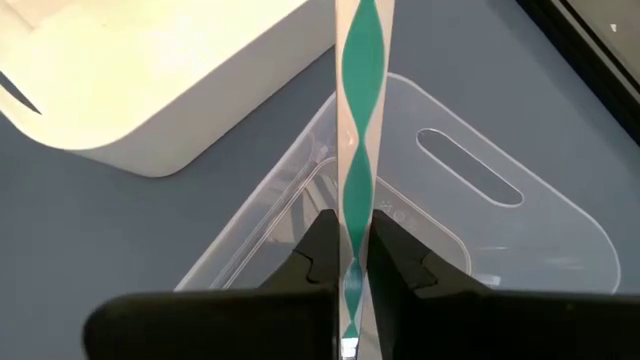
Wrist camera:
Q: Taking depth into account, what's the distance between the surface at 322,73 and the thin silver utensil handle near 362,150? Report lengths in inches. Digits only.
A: 5.8
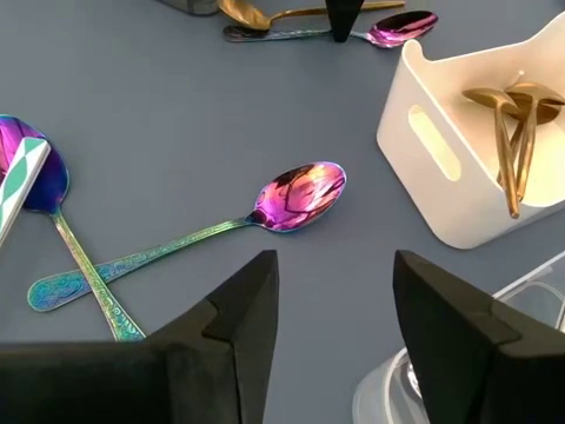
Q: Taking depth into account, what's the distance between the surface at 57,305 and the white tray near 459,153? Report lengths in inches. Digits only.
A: 9.9
